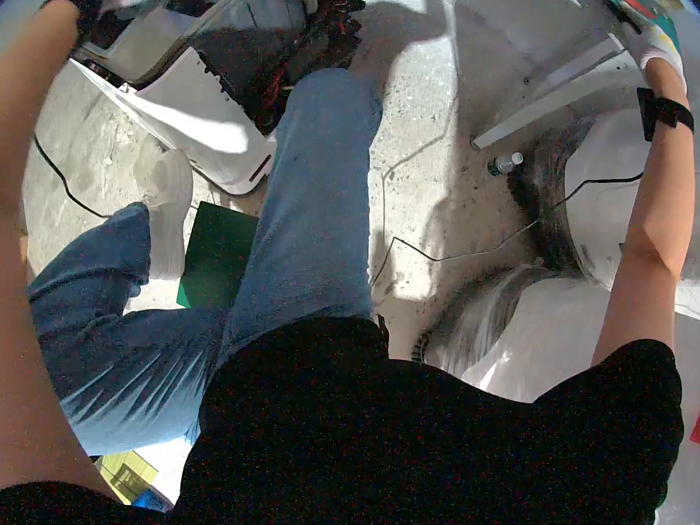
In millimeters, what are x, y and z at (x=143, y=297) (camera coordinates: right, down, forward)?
(-730, 116, 819)

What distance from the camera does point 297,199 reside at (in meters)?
0.385

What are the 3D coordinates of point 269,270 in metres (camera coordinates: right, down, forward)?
(-0.112, 0.010, 0.387)

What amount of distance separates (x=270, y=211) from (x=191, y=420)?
29.8 centimetres

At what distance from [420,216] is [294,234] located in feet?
1.870

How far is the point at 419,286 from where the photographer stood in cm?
88.2

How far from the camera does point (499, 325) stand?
605 millimetres

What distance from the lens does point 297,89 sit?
15.89 inches

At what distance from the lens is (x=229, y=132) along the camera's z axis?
0.493 metres

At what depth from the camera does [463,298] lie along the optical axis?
80.9cm

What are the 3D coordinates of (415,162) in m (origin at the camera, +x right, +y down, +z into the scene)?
(0.209, -0.318, 0.858)

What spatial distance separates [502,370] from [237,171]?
784 mm

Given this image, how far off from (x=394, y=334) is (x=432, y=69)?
0.933 meters

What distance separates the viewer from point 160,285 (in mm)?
842

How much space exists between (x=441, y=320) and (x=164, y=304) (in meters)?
0.943

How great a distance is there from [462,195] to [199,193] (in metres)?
0.857

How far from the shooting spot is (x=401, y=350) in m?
0.868

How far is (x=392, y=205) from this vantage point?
0.861 metres
